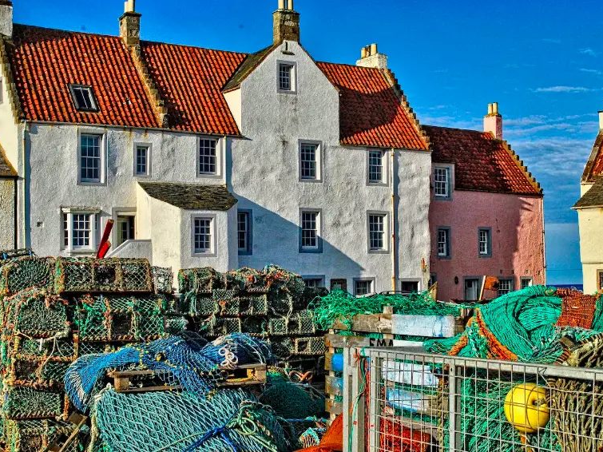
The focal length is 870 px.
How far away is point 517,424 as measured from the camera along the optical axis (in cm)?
562

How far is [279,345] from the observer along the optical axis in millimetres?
15733

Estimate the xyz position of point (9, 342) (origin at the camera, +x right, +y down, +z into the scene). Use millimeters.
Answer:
(-3776, 1516, 11234)

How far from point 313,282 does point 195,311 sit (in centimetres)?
1625

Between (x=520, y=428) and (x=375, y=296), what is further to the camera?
(x=375, y=296)

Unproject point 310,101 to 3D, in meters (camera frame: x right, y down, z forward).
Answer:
(0.32, -4.50, 31.24)

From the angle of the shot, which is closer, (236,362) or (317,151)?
(236,362)

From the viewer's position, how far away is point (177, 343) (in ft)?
33.4

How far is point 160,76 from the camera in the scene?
97.7 feet

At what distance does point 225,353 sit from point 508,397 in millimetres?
5350

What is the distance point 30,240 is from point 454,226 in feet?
58.4

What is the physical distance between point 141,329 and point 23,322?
1.49m

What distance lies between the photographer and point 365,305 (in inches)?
457

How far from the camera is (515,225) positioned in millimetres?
38508

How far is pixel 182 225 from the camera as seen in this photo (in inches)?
1033

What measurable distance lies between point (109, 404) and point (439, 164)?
27925mm

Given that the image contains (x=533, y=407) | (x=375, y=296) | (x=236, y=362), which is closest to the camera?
(x=533, y=407)

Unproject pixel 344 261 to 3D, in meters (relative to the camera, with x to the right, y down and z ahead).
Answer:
(1.57, 1.29, 31.63)

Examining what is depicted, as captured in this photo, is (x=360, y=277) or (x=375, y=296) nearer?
(x=375, y=296)

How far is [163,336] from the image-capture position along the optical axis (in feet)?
37.1

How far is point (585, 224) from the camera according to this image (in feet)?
125

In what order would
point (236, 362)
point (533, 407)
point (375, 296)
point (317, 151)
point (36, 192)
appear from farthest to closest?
1. point (317, 151)
2. point (36, 192)
3. point (375, 296)
4. point (236, 362)
5. point (533, 407)

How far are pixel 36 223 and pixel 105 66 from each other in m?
6.15
